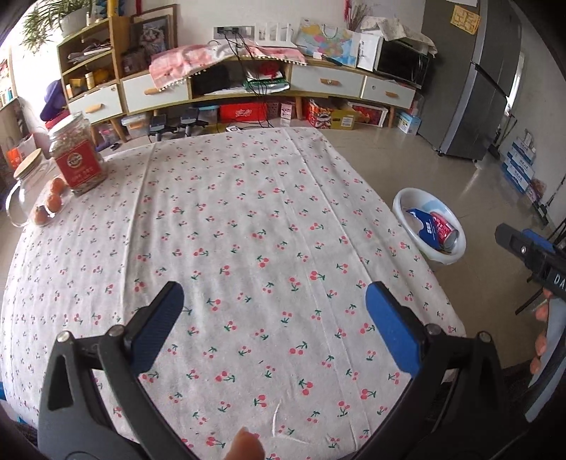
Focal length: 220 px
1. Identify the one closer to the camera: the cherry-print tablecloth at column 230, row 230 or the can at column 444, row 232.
cherry-print tablecloth
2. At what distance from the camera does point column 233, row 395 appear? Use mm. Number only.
156
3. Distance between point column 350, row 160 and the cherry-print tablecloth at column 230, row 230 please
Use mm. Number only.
905
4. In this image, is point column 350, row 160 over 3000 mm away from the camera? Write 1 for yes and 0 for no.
0
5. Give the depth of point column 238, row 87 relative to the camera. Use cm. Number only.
104.2
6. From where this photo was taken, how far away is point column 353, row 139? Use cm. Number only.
117.8
